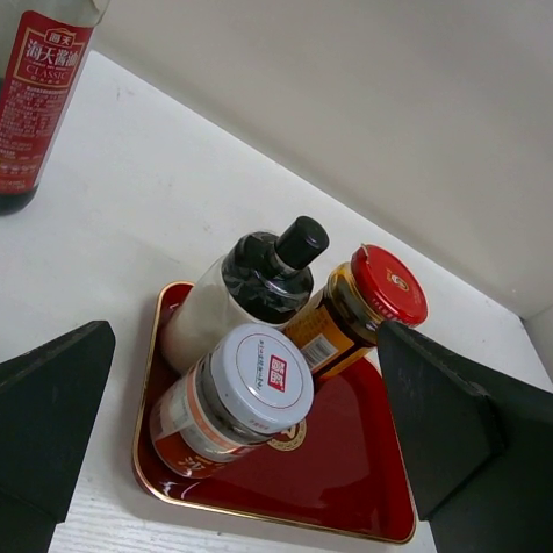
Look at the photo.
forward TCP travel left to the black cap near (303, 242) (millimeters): 97
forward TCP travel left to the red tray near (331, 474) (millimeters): 27
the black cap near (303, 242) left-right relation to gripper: right
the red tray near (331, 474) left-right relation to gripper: right
